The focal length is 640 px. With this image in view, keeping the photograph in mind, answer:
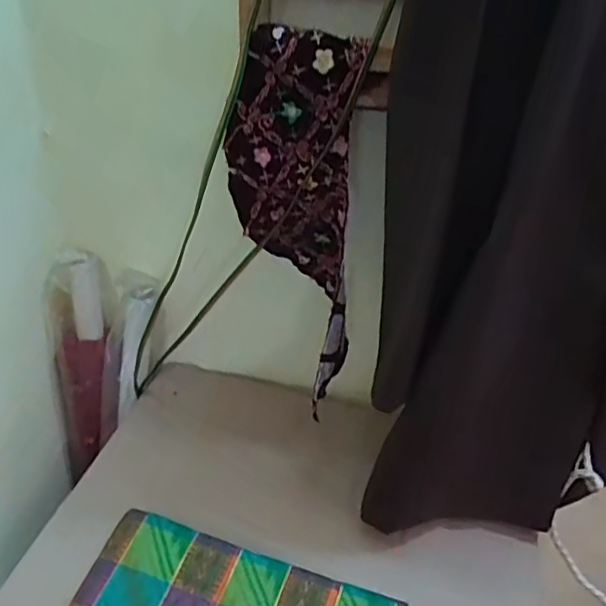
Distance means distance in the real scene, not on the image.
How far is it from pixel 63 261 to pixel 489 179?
0.447 metres

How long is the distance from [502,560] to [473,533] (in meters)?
0.037

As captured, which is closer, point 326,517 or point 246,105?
point 246,105

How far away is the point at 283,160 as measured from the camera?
0.535 m

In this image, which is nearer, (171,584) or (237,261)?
(171,584)

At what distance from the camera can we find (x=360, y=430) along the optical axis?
748mm

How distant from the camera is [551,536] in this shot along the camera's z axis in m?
0.640

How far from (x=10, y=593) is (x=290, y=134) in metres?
0.461

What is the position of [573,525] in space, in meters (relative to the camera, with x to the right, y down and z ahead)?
(0.381, 0.314, 0.903)

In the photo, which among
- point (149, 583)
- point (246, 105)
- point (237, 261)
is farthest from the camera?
point (237, 261)

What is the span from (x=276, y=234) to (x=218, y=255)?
6.5cm

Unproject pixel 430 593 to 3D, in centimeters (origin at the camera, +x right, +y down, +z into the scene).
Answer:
(12.4, 28.1, 62.1)

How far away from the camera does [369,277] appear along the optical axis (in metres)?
0.692

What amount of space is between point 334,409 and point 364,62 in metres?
0.424

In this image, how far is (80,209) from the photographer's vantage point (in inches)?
27.04

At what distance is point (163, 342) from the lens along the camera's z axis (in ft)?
2.414

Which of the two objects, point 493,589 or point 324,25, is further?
point 493,589

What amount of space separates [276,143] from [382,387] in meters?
0.220

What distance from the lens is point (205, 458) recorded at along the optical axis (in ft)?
2.202

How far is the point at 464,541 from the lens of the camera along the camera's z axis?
0.638m

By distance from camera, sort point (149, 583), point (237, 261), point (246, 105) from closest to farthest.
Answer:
point (246, 105) → point (149, 583) → point (237, 261)

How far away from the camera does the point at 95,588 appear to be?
551 millimetres

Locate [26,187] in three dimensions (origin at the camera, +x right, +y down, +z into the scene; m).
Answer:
(-0.282, -0.118, 0.654)
